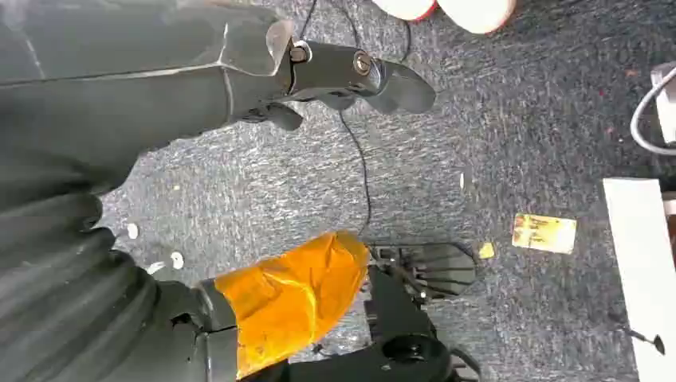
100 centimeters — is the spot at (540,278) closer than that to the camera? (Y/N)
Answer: Y
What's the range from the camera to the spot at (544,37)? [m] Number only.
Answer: 0.442
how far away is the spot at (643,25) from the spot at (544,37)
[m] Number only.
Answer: 0.100
